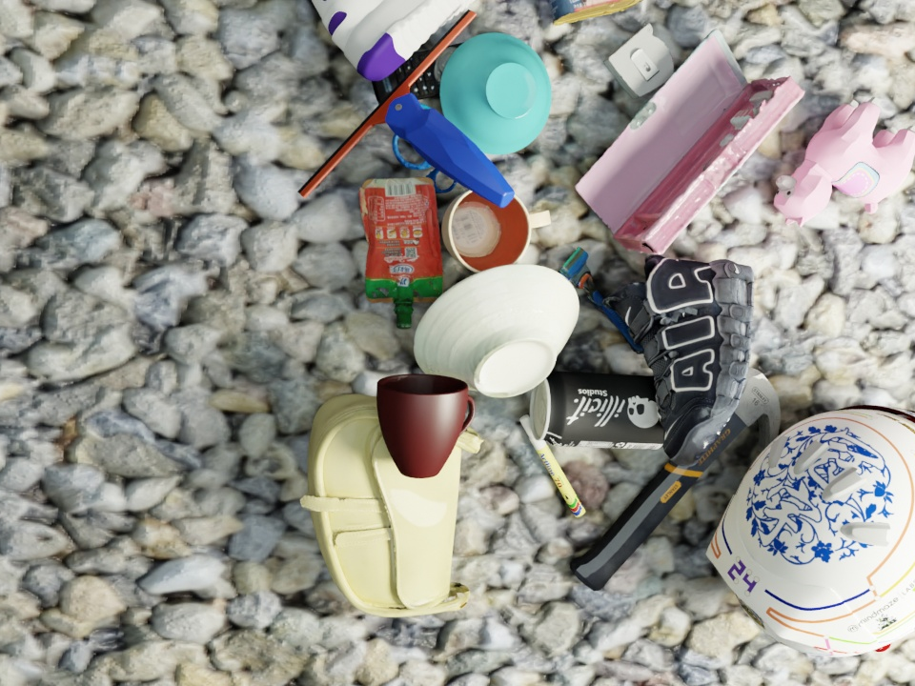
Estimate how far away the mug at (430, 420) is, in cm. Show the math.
Opposite edges: (422, 374), (422, 478)
True size ≈ 10.2 cm
Size in pixels = 478 - 374 = 104 px
Focal length ≈ 870 px
Depth = focal length * true size / size in pixels = 870 * 10.2 / 104 = 85.3 cm
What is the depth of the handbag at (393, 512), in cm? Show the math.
Opposite edges: (370, 395), (372, 614)
True size ≈ 22.8 cm
Size in pixels = sqrt((372 - 370)^2 + (614 - 395)^2) = 219 px
Depth = focal length * true size / size in pixels = 870 * 22.8 / 219 = 90.6 cm
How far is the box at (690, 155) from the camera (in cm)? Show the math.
Opposite edges: (783, 77), (630, 249)
True size ≈ 24.1 cm
Size in pixels = sqrt((783 - 630)^2 + (249 - 77)^2) = 230 px
Depth = focal length * true size / size in pixels = 870 * 24.1 / 230 = 91.2 cm
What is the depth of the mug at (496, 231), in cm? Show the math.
Opposite edges: (441, 223), (550, 223)
True size ≈ 11.0 cm
Size in pixels = 550 - 441 = 109 px
Depth = focal length * true size / size in pixels = 870 * 11.0 / 109 = 87.8 cm
